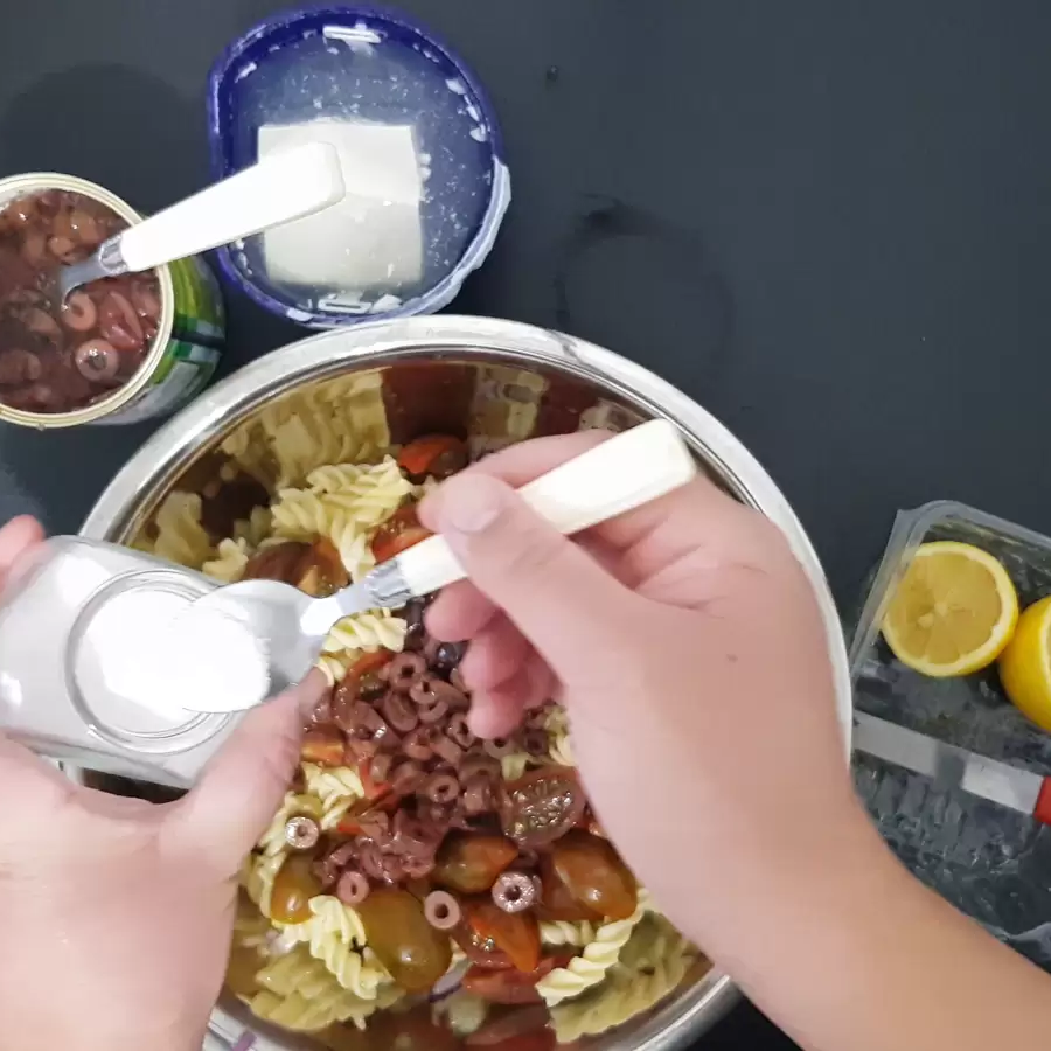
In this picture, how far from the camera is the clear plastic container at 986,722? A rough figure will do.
26 in.
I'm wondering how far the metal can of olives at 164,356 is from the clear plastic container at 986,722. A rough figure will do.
15 in.
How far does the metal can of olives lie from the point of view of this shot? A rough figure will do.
22 in.
